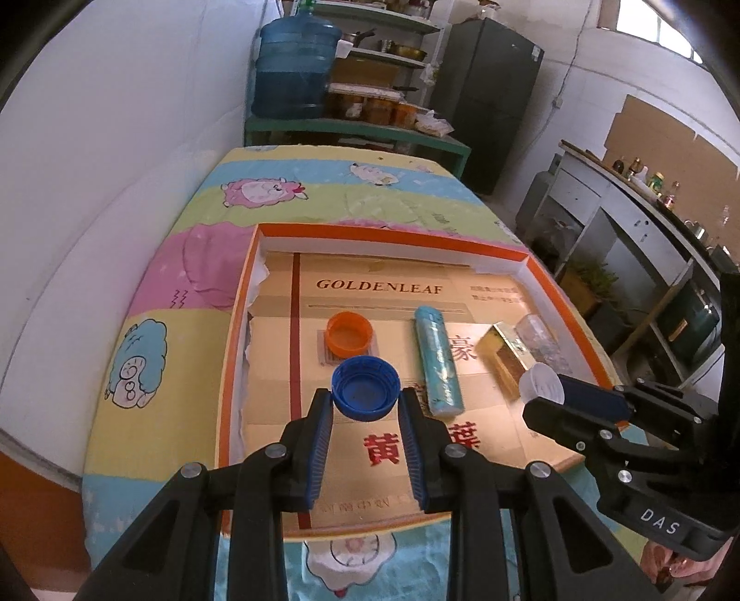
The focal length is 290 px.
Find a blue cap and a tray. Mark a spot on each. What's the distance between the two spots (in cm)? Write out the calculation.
Blue cap: pixel (366, 387), depth: about 12.8 cm
Tray: pixel (393, 231), depth: about 25.5 cm
Difference in the image plane: about 11.7 cm
Depth difference = 25.5 - 12.8 = 12.7 cm
Total distance = sqrt(difference in the image plane^2 + depth difference^2) = sqrt(11.7^2 + 12.7^2) = 17.3 cm
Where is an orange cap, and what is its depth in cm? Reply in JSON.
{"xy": [349, 333], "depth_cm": 18.9}
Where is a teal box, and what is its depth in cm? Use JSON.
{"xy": [438, 361], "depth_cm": 18.3}
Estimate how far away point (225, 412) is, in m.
0.122
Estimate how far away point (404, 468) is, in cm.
14.7
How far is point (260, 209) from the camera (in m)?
0.306
